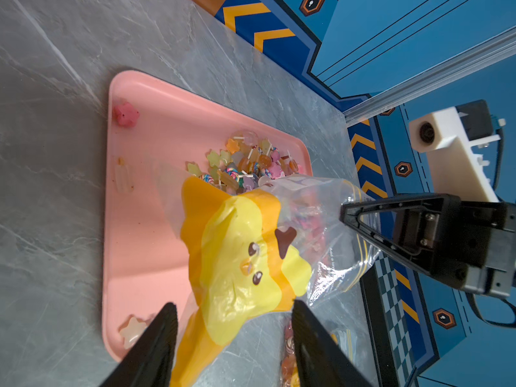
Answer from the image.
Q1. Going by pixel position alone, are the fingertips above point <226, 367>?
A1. Yep.

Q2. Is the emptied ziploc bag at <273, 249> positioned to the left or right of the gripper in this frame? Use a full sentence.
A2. To line up with the emptied ziploc bag at <273, 249>, the gripper must shift right.

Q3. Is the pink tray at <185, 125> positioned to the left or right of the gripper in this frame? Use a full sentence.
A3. To line up with the pink tray at <185, 125>, the gripper must shift left.

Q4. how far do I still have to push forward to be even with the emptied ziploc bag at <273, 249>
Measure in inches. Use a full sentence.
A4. The forward offset of the emptied ziploc bag at <273, 249> from the gripper's fingertips along the gripper's axis is 1.6 inches.

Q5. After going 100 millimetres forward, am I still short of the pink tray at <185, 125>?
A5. Yep

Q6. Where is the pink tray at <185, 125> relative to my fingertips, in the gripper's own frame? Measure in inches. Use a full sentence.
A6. Using the gripper's own axes, the move from the fingertips to the pink tray at <185, 125> is 2.5 inches left, 1.3 inches up and 8.7 inches forward.

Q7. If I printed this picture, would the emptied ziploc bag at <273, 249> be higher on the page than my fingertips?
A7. Yep.

